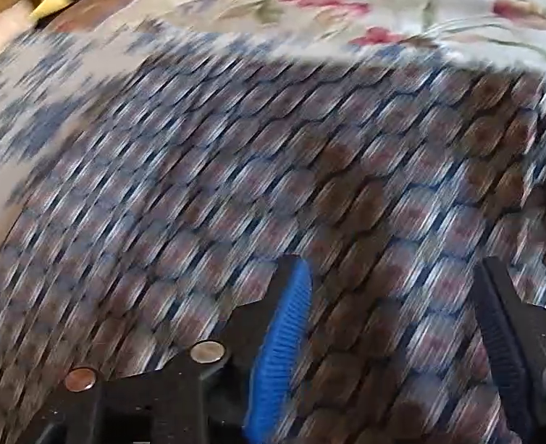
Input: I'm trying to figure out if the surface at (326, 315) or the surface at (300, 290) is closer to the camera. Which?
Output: surface at (300, 290)
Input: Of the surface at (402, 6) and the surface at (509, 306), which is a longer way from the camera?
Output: surface at (402, 6)
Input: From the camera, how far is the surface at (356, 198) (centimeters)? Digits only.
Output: 16.1
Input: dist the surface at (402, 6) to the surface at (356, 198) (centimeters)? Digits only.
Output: 78.3
